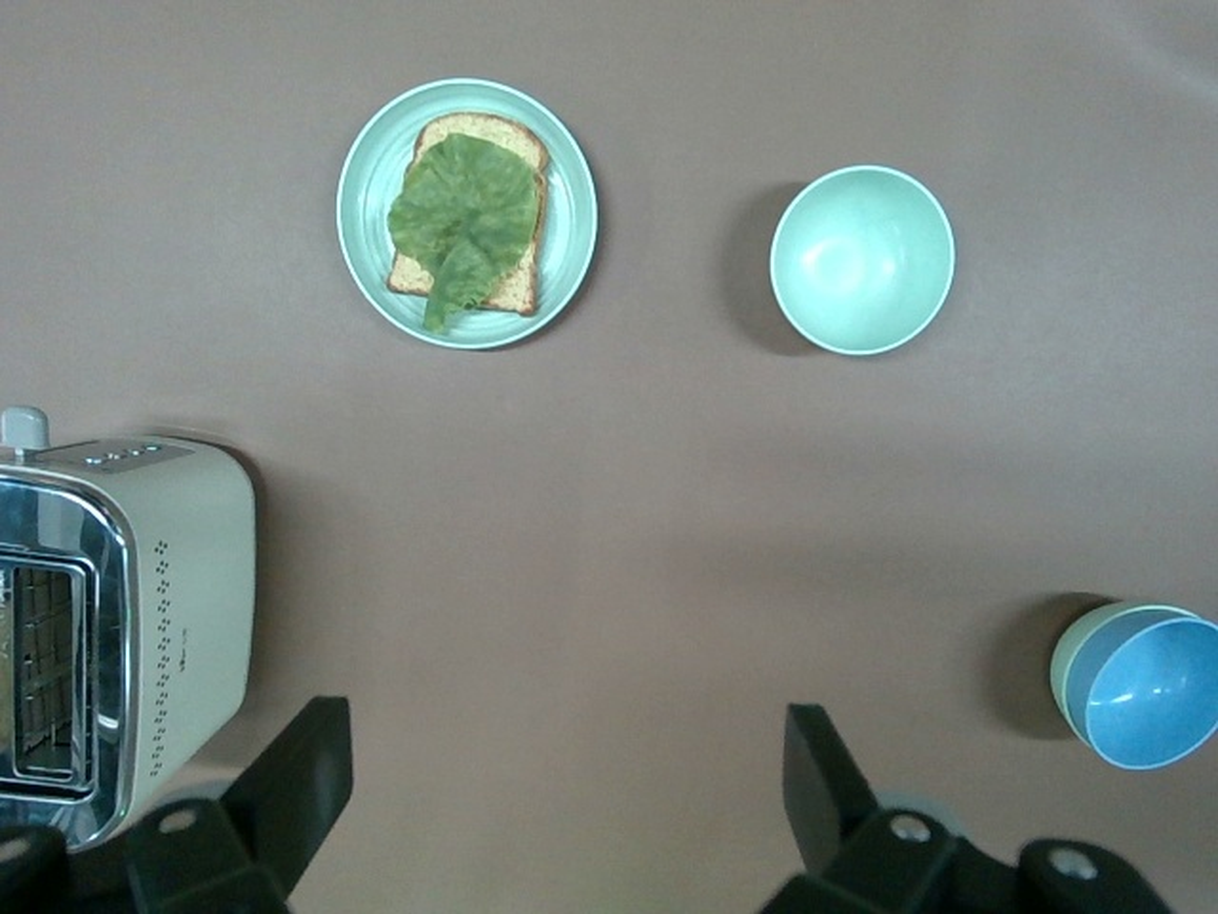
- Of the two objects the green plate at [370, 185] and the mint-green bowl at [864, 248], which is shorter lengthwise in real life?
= mint-green bowl
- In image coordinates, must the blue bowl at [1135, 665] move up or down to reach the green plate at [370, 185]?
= up
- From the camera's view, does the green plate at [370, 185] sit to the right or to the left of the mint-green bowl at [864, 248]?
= left
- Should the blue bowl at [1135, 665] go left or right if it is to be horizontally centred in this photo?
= left
